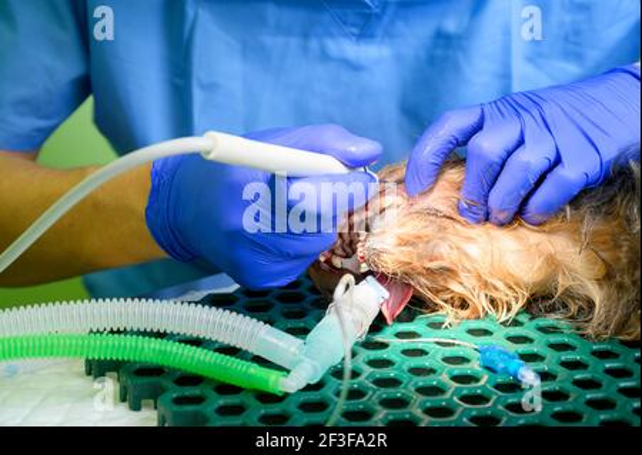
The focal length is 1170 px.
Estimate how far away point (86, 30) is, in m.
0.985
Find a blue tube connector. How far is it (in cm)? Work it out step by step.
Location: (507, 364)
Endpoints: (480, 350), (538, 381)
Size in the image = √((538 - 480)² + (381 - 350)²) = 66 px
True size ≈ 4.1 cm
Distance from the camera = focal length · true size / size in the image = 1170 · 4.1 / 66 = 72.7 cm
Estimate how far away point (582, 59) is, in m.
0.968
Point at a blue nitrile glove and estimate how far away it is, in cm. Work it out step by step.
Location: (253, 217)
Endpoints: (150, 231), (373, 177)
Size in the image = √((373 - 150)² + (231 - 177)²) = 229 px
True size ≈ 15.3 cm
Distance from the camera = focal length · true size / size in the image = 1170 · 15.3 / 229 = 78.2 cm
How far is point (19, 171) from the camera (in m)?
0.965
